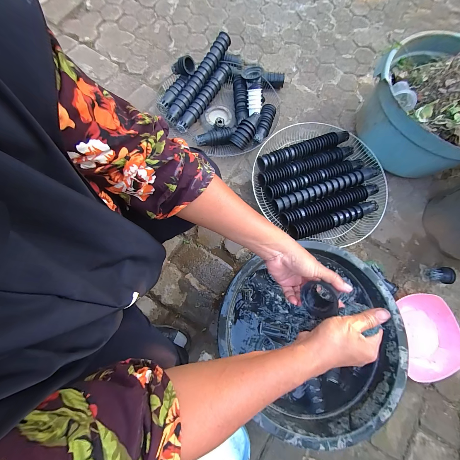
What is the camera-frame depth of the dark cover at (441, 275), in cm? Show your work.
Opposite edges: (426, 273), (456, 277)
Physical size across the view: about 9.8 cm
Size in pixels = sqrt((456 - 426)^2 + (277 - 273)^2) = 30 px
Focal length: about 210 px
Distance from the camera = focal length * physical size / size in pixels = 210 * 9.8 / 30 = 68.6 cm
